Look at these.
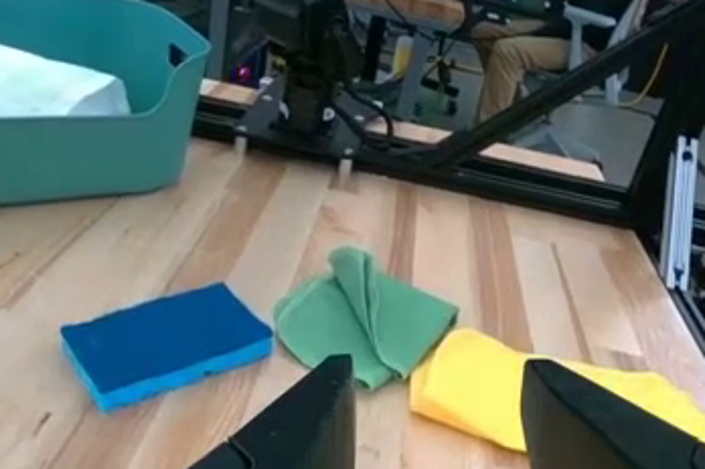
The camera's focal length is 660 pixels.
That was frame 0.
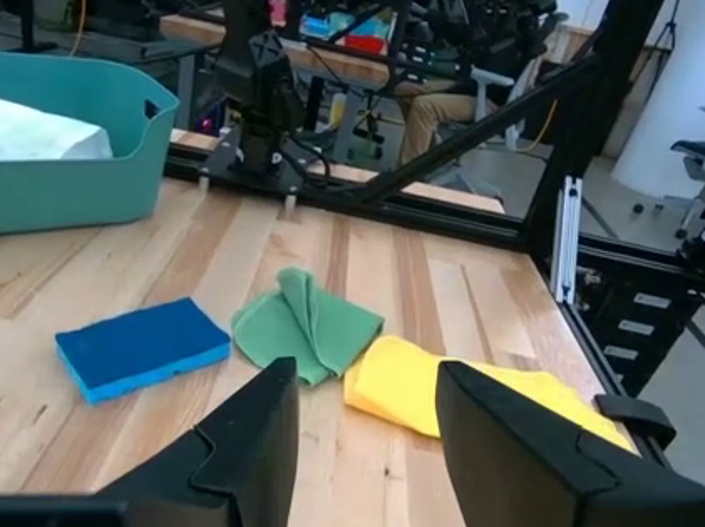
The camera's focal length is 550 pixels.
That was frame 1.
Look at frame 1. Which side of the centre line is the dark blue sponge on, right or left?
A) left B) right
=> A)
